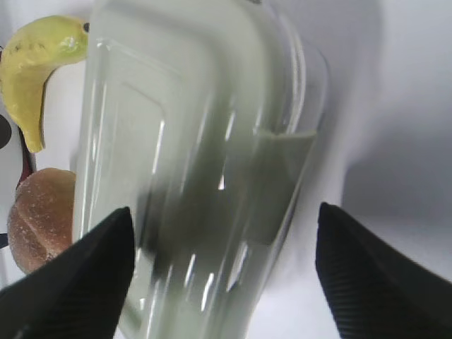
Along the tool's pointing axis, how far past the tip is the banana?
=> Roughly 6.2 inches.
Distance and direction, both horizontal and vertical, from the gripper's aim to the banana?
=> 4.6 inches to the left and 1.8 inches up in the gripper's own frame.
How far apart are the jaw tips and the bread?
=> About 6.9 inches straight-line.
